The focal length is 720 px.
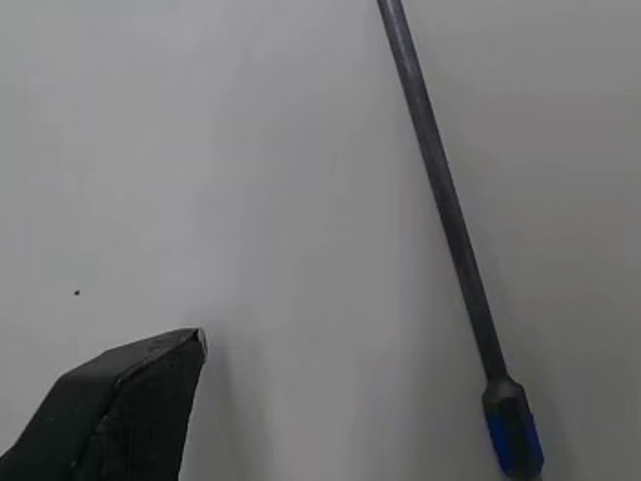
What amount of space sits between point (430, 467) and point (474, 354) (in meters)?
0.02

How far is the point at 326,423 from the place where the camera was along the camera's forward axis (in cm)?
11.1

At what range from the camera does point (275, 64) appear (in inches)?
4.34

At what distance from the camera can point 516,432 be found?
3.96 inches

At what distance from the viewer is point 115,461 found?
7.3 cm

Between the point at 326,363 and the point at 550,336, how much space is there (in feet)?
0.11

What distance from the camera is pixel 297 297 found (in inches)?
4.37

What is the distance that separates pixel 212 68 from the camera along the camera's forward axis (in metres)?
0.11

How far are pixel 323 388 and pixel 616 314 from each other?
46mm

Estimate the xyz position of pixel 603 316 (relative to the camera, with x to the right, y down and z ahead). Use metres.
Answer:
(0.043, 0.011, 0.105)

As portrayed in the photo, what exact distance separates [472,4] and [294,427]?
69 mm

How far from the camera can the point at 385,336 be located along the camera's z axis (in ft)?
0.36

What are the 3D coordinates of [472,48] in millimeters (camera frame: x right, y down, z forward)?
(23, -28, 106)

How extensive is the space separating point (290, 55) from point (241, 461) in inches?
2.49

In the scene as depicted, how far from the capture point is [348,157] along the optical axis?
0.11 m

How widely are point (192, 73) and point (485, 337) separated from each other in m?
0.06

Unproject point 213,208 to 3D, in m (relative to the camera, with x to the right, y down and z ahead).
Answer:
(-0.016, -0.005, 0.113)

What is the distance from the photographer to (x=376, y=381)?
0.360 feet
